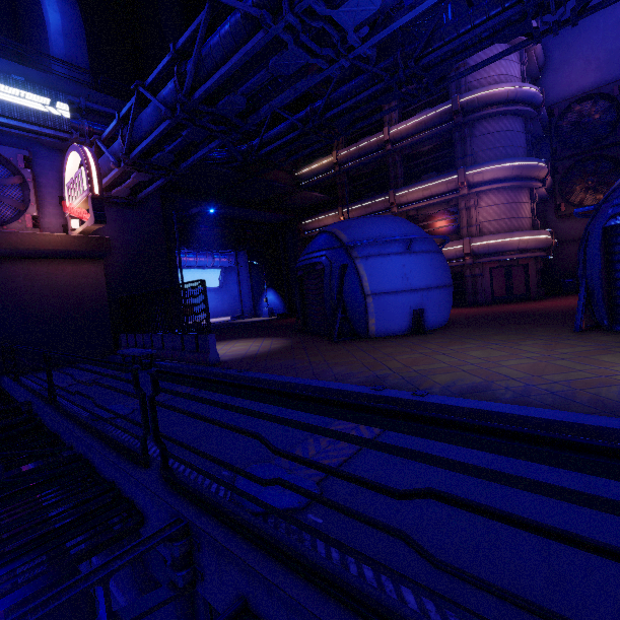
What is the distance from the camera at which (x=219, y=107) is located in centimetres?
1069

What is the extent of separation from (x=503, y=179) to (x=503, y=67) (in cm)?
738

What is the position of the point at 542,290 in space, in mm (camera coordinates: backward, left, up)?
(-22718, -16045, 1326)

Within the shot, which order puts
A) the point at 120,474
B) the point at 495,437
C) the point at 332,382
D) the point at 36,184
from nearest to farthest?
the point at 495,437
the point at 120,474
the point at 332,382
the point at 36,184

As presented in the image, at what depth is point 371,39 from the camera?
333 inches

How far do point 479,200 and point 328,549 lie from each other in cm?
2445

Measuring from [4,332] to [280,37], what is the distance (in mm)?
14686

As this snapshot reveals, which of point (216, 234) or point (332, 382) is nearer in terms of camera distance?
point (332, 382)

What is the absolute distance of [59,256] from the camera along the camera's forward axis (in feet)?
46.7

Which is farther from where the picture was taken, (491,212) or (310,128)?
(491,212)

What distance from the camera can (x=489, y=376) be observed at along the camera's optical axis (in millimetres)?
6377

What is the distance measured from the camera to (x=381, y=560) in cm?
247

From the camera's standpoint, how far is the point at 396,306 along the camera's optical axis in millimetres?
12521

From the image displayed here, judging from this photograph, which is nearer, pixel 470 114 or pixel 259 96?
pixel 259 96

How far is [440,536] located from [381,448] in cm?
158

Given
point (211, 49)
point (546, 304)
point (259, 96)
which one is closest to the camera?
point (211, 49)

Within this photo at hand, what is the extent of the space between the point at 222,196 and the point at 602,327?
22871 millimetres

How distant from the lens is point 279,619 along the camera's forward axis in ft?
7.15

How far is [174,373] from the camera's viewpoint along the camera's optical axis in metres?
3.20

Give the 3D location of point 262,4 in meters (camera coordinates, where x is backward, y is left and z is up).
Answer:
(-8.13, 1.20, 7.69)

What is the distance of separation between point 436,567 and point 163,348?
12853 mm

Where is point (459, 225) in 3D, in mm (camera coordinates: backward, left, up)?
(-23400, -10662, 6020)

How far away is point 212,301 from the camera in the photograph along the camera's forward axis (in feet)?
156
